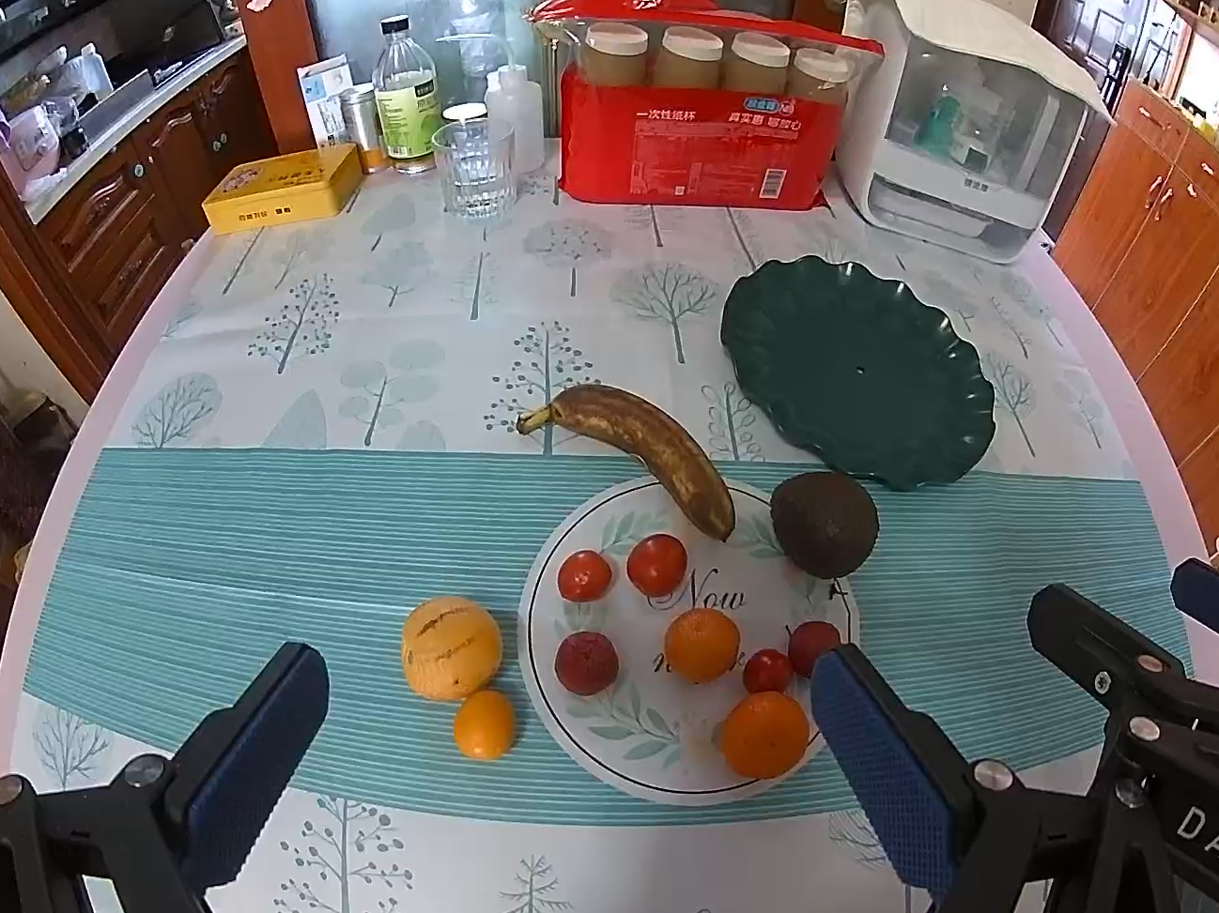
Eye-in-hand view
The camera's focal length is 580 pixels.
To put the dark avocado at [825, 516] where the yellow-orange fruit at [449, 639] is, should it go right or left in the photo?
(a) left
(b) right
(a) left
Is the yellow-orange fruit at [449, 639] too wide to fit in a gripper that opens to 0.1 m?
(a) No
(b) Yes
(a) No
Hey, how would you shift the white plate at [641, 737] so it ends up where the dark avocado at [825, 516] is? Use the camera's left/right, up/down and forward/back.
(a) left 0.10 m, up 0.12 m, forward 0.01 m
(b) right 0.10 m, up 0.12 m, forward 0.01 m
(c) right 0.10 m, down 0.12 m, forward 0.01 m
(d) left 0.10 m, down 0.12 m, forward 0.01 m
(b) right 0.10 m, up 0.12 m, forward 0.01 m
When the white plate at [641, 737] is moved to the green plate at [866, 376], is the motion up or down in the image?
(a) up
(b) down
(a) up
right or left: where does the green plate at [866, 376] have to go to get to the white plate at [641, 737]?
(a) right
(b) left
(b) left
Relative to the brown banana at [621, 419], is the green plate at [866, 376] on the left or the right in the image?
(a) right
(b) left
(a) right
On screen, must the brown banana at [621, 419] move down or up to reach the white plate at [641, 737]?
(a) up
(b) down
(b) down
